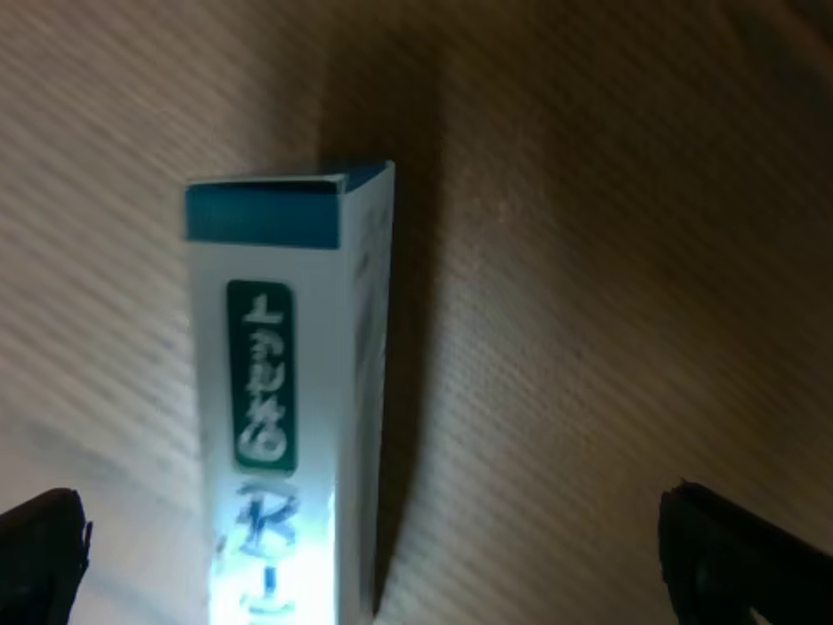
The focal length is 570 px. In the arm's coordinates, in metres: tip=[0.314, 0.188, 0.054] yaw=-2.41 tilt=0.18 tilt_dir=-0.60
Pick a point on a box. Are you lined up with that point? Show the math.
Box: pixel (287, 235)
Going straight down, the gripper lands at: (388, 372)
Offset right in the image ≈ -0.012 m
Offset up in the image ≈ 0.047 m
Image right, in the arm's axes = (cos(yaw), sin(yaw)) = (cos(-2.41), sin(-2.41)) = (-0.744, -0.668)
Image up, in the arm's axes = (-sin(yaw), cos(yaw)) = (0.668, -0.744)
Move = offset right × image right + offset up × image up = -0.012 × (-0.744, -0.668) + 0.047 × (0.668, -0.744) = (0.040, -0.027) m
Goal = tip + move = (0.314, 0.188) + (0.040, -0.027) = (0.354, 0.161) m
Length of the move = √(0.040² + (-0.027)²) = 0.048 m
Lined up (within 0.02 m)? 0.048 ≥ 0.02, so no
